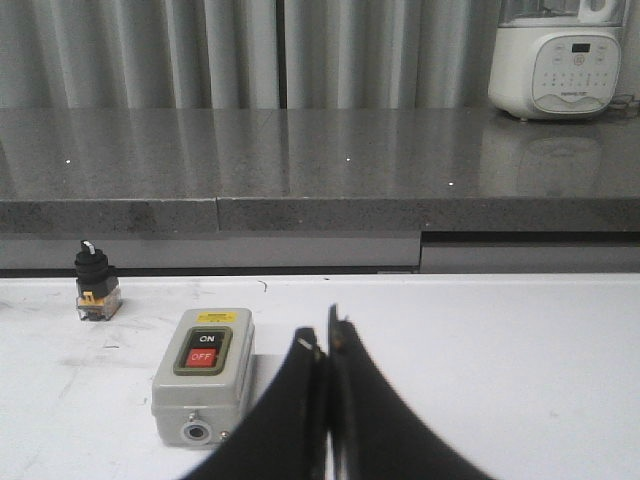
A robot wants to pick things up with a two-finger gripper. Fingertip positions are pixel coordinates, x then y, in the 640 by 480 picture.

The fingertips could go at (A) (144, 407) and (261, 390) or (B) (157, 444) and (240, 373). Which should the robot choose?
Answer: A

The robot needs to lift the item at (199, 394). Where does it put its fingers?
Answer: [[150, 389], [263, 380]]

